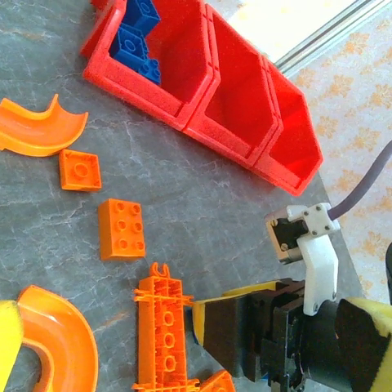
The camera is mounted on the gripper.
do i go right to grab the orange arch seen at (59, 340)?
Nope.
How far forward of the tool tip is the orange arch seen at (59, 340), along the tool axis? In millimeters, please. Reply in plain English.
Along where the gripper points, the separation between its tips and the orange arch seen at (59, 340) is 73 millimeters.
